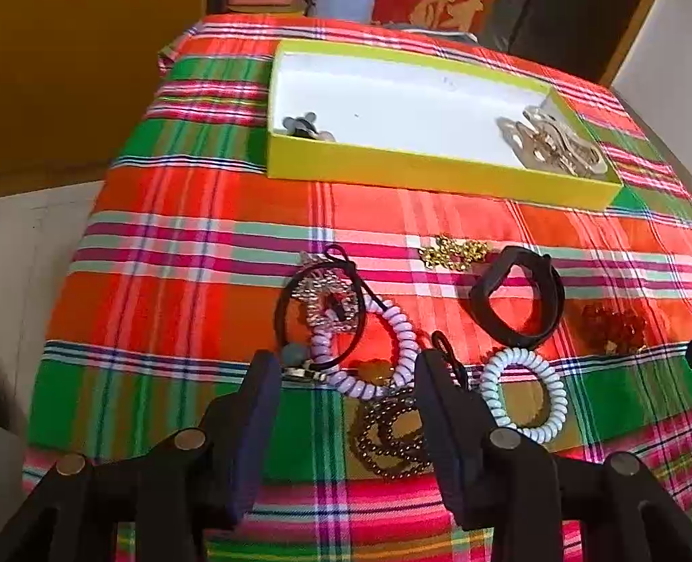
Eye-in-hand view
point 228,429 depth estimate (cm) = 8.1
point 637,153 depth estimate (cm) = 39.3
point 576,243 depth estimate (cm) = 27.2
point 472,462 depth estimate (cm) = 7.2
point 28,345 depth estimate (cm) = 61.9
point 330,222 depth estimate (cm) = 24.1
